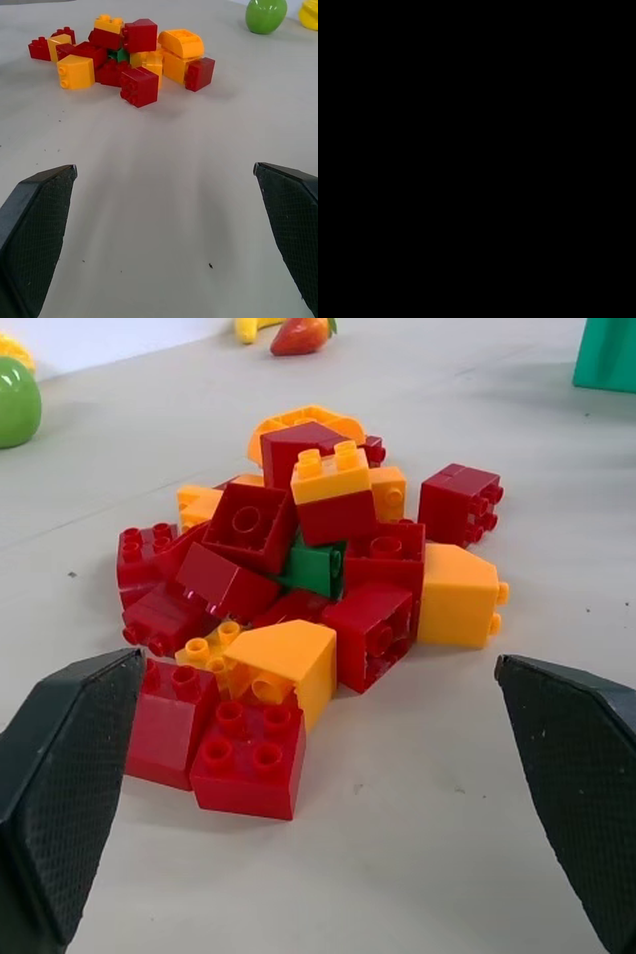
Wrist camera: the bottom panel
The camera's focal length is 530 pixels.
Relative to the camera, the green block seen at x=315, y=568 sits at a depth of 21 cm.
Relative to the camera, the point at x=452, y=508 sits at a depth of 25 cm.
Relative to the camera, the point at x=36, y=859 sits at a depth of 6 cm.
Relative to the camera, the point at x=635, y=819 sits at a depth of 7 cm.
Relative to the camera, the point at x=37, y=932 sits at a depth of 6 cm.
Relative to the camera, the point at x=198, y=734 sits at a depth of 16 cm.
